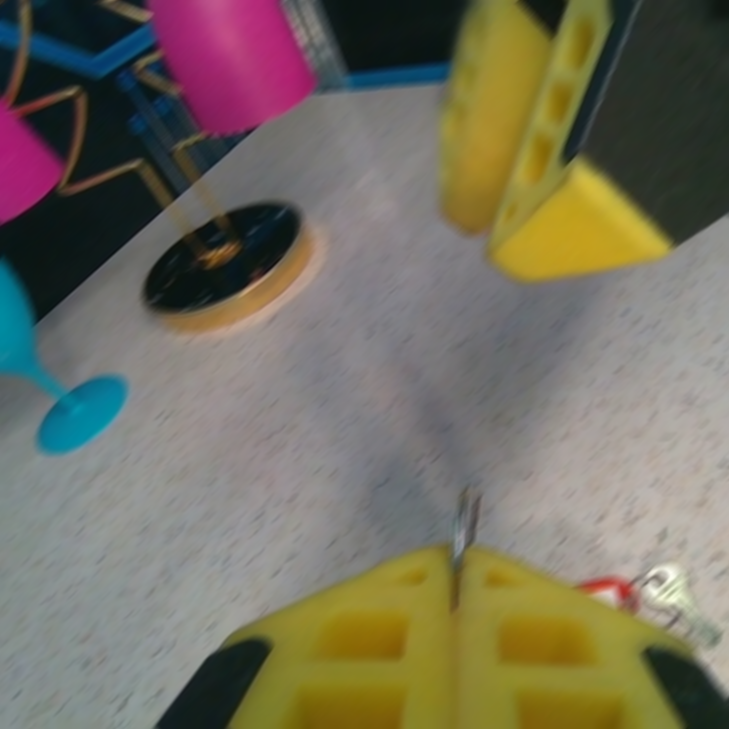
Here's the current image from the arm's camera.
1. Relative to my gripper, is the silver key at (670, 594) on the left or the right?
right
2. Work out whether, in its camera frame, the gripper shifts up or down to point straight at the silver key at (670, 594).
down
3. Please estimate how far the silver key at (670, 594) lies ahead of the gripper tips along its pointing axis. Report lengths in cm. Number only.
11.3
